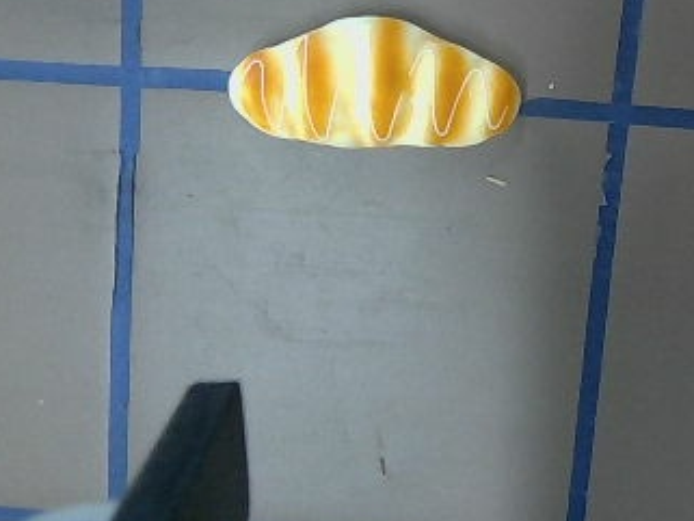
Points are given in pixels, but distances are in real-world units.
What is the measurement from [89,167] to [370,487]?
0.22m

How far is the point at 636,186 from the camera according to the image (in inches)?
19.11

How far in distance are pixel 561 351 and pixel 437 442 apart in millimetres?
80

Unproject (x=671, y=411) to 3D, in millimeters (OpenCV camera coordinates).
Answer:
(166, 78, 515)

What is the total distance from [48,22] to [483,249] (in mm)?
238

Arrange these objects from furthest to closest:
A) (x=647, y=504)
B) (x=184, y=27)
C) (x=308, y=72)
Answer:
(x=647, y=504) > (x=184, y=27) > (x=308, y=72)

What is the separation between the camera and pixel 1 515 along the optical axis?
1.892 feet

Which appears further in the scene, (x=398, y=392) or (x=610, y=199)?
(x=398, y=392)

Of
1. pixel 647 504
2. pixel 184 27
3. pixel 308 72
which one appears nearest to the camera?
pixel 308 72

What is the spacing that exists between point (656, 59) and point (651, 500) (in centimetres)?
23.1

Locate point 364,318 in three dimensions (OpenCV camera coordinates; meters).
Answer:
(0.009, 0.029, 0.522)

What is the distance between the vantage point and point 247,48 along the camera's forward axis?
0.49 metres

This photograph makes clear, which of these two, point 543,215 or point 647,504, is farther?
point 647,504

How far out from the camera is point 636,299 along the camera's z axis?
501 mm

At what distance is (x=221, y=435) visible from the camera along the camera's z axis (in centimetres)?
13.3

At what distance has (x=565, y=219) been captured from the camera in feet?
1.62

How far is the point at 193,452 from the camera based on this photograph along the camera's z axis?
4.94 inches

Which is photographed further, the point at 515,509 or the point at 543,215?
the point at 515,509

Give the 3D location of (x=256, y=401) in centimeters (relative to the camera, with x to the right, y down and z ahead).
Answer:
(-4.6, 7.2, 54.1)

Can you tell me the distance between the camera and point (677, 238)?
490 millimetres

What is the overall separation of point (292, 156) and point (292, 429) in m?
0.14

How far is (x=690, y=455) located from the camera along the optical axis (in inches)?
20.47

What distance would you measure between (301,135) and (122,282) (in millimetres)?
129
